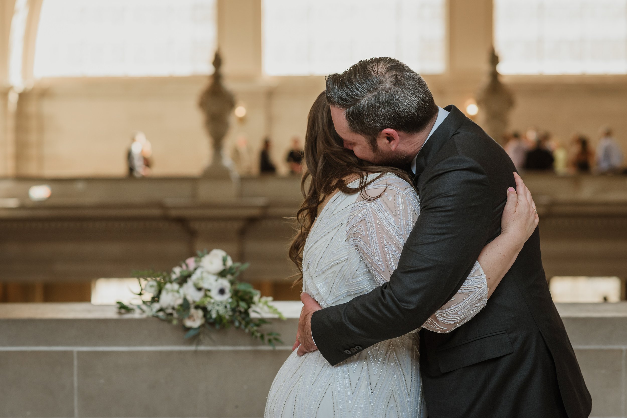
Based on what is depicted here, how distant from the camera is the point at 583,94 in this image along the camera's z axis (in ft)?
67.4

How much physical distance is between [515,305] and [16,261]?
14.1 metres

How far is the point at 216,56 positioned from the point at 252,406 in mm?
10470

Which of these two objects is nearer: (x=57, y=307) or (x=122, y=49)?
(x=57, y=307)

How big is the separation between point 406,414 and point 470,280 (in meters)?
0.54

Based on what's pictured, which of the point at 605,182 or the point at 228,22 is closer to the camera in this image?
the point at 605,182

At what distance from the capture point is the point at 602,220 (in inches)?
521

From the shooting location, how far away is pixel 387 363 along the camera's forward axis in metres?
2.03

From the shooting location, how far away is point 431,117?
6.09 ft

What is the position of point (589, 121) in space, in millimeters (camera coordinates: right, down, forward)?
(9048, -2891, 20469)

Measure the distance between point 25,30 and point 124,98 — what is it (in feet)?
14.2

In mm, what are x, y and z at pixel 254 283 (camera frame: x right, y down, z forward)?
(-1514, 1925, 16109)

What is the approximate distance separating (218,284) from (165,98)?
19162mm

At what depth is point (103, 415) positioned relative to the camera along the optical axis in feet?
11.4

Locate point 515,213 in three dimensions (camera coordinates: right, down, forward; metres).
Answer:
(0.59, 0.01, 1.83)

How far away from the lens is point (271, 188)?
13672 millimetres

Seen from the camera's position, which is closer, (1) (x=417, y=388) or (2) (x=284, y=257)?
(1) (x=417, y=388)

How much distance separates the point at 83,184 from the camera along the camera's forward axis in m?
14.2

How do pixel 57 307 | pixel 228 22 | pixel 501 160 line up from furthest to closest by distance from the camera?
1. pixel 228 22
2. pixel 57 307
3. pixel 501 160

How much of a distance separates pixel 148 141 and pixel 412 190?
67.6ft

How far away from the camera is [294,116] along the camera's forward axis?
2088 centimetres

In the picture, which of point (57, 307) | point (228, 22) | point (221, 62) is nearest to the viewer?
point (57, 307)

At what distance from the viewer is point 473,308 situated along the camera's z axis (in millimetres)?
1766
